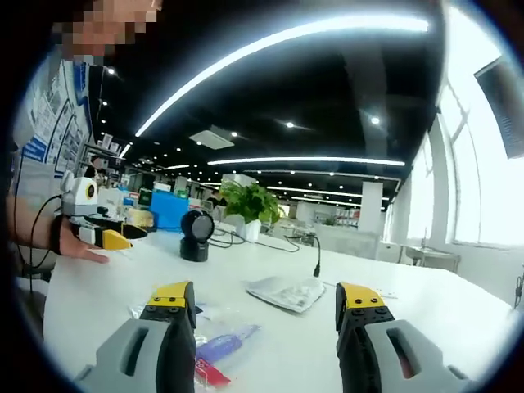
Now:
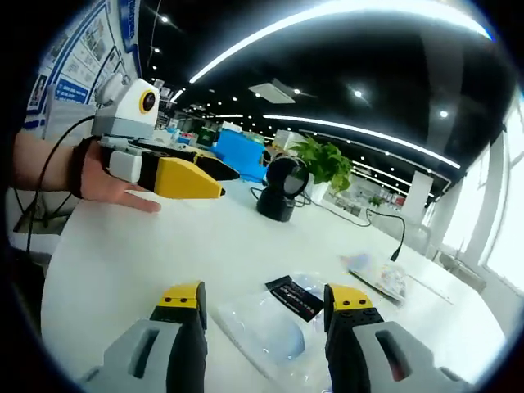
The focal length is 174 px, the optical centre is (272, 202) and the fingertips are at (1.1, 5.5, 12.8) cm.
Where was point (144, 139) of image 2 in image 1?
[93, 215]
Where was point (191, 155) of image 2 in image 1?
[120, 224]
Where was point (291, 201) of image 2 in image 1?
[203, 244]
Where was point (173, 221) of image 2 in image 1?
[119, 269]
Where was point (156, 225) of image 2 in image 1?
[109, 272]
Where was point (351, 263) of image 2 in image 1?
[252, 286]
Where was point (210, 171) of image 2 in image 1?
[129, 234]
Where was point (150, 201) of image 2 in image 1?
[102, 256]
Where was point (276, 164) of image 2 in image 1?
[185, 217]
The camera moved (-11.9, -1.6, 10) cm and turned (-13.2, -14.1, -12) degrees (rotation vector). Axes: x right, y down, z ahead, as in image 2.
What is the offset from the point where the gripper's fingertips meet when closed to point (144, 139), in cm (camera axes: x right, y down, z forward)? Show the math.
Same point in image 1: (93, 215)
Lens distortion: too large to triangulate
Depth ≈ 15.4 cm
Right of the camera ≈ -15.1 cm
Down from the camera ≈ -7.4 cm
From the fingertips = (right, down, depth) - fingertips = (-15.1, -7.4, 15.4) - (1.1, 5.5, 12.8) = (-16.2, -12.9, 2.6) cm
Would the fingertips close on that exact spot? no
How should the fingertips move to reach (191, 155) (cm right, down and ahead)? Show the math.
Same point in image 1: (120, 224)
Lens distortion: too large to triangulate
Depth ≈ 17.7 cm
Right of the camera ≈ -9.2 cm
Down from the camera ≈ -5.3 cm
From the fingertips = (right, down, depth) - fingertips = (-9.2, -5.3, 17.7) - (1.1, 5.5, 12.8) = (-10.3, -10.8, 4.9) cm
Would the fingertips close on that exact spot? no
